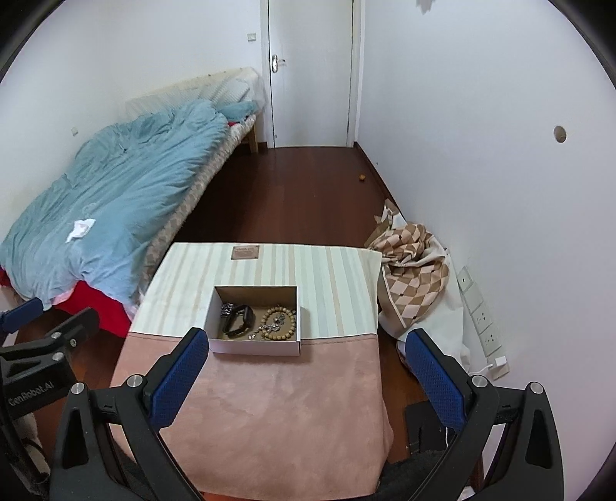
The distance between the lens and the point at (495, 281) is 23.2 in.
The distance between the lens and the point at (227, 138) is 51.9 in.
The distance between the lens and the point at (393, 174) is 56.7 in.
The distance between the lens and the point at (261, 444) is 12.4 in.
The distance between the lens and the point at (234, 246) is 25.3 in.
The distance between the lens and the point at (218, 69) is 63.3 in.
